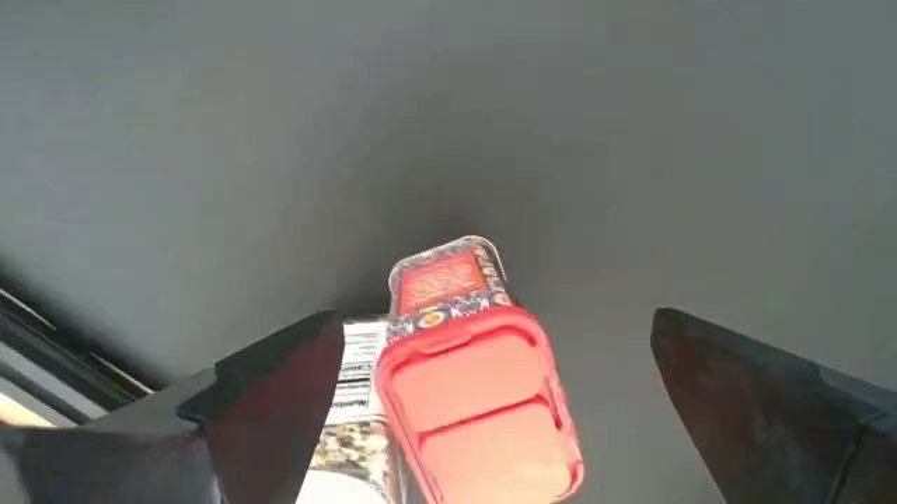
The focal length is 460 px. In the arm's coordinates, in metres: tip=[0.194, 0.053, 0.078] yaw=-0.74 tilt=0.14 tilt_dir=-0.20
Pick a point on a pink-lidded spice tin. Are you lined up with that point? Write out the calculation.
Pink-lidded spice tin: pixel (470, 371)
Spot straight below the gripper: (484, 315)
Gap right in the picture ≈ -0.005 m
Gap up in the picture ≈ -0.014 m
Picture right, in the arm's axes = (cos(yaw), sin(yaw)) = (cos(-0.74), sin(-0.74)) = (0.738, -0.674)
Picture up, in the arm's axes = (-sin(yaw), cos(yaw)) = (0.674, 0.738)
Move = gap right × picture right + gap up × picture up = -0.005 × (0.738, -0.674) + (-0.014) × (0.674, 0.738) = (-0.013, -0.007) m
Goal = tip + move = (0.194, 0.053) + (-0.013, -0.007) = (0.181, 0.046) m
Distance to move = √((-0.013)² + (-0.007)²) = 0.015 m
Lined up (within 0.02 m)? 0.015 < 0.02, so yes
